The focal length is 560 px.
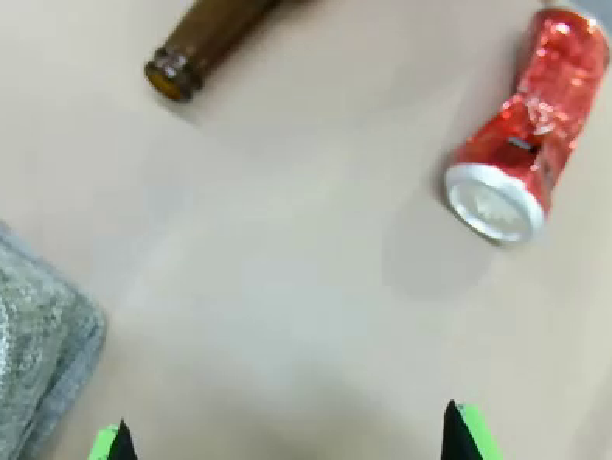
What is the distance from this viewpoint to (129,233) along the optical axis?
24.5cm

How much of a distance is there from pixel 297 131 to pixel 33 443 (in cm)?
18.6

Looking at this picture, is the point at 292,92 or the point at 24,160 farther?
the point at 292,92

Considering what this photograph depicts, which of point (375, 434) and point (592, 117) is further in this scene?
point (592, 117)

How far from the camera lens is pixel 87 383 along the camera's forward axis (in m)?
0.23

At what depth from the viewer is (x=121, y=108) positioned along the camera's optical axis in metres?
0.26

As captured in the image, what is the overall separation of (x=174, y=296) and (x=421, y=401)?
0.12m

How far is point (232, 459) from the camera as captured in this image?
0.23 meters

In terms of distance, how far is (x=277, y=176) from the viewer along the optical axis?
0.26 m

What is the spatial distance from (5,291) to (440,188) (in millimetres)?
207

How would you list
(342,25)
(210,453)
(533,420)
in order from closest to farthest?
(210,453)
(533,420)
(342,25)

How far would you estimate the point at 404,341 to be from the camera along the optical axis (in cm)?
25.9

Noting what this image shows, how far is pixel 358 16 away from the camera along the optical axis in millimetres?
292

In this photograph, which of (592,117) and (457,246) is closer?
(457,246)

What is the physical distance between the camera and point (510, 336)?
27.0cm

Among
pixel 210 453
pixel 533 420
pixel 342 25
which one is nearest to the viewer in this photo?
pixel 210 453

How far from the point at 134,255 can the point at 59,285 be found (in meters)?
0.04

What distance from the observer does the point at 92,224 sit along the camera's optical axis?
0.797ft

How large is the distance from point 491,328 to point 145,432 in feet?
0.56

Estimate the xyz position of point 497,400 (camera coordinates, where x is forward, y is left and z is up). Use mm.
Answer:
(262, -96, -82)

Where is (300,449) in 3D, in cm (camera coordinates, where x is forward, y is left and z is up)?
(23.9, 0.2, -9.7)

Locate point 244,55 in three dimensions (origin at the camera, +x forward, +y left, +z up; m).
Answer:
(0.274, 0.029, 0.088)

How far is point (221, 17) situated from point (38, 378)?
6.62 inches
